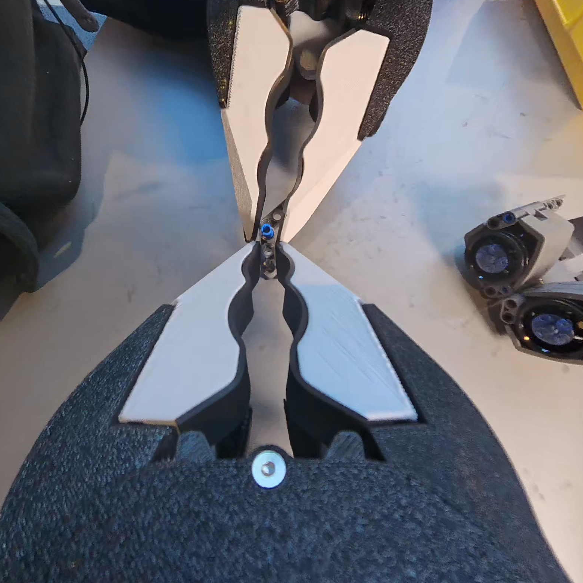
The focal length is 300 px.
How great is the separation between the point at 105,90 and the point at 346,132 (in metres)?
0.213

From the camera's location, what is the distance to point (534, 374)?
0.180m

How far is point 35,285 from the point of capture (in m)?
0.168

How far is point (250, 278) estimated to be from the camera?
11.7 cm

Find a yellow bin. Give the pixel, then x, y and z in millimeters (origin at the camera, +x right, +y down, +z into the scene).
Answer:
(580, 14), at (216, -208, 228)

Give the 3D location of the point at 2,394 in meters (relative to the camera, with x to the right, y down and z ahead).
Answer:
(-0.154, 0.054, 0.153)

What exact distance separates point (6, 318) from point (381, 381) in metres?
0.206

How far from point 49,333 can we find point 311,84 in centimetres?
21.0

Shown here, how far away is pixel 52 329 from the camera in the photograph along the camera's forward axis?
0.165 metres

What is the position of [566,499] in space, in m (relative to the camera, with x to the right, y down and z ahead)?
(0.134, 0.101, 0.163)

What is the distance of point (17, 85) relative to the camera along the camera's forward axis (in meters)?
0.143

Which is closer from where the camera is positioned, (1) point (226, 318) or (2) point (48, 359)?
(1) point (226, 318)

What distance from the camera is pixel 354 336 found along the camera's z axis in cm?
8.6

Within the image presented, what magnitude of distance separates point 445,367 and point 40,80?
300mm

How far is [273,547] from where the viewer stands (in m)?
0.045

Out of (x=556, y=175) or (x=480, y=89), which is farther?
(x=480, y=89)

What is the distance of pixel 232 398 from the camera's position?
70mm
